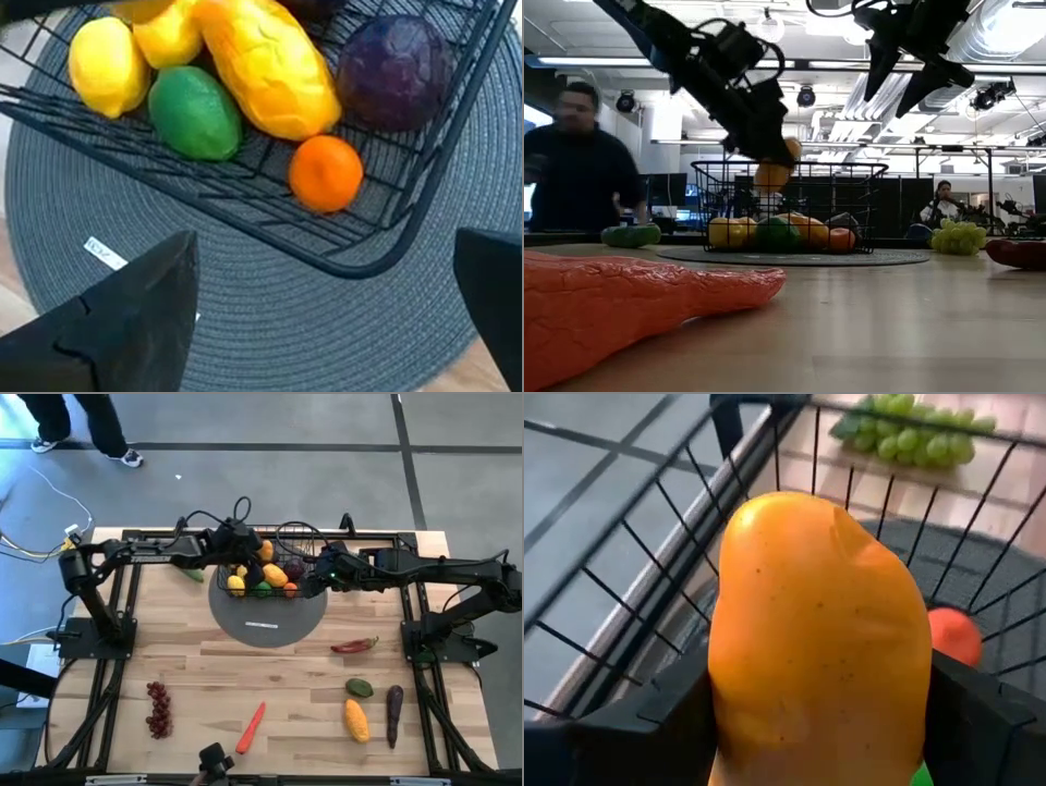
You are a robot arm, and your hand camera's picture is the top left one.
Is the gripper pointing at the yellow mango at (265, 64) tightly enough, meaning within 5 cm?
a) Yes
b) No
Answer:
a) Yes
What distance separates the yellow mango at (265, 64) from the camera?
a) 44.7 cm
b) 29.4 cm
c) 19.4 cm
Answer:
b) 29.4 cm
